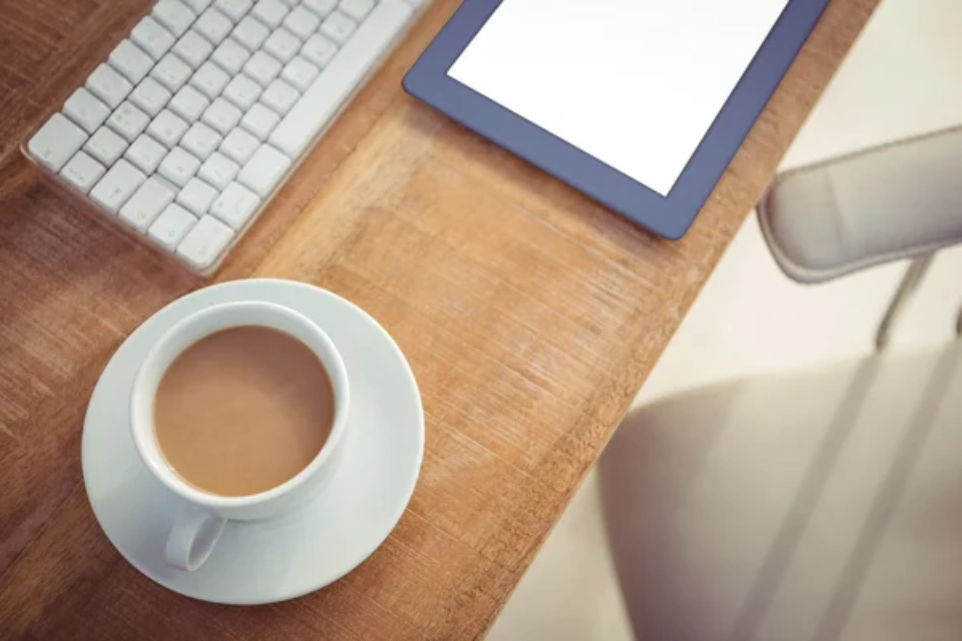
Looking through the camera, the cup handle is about 591 mm away.
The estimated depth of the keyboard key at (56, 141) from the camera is 667 mm.
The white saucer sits 635 mm from the camera.
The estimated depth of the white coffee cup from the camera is 584 mm.
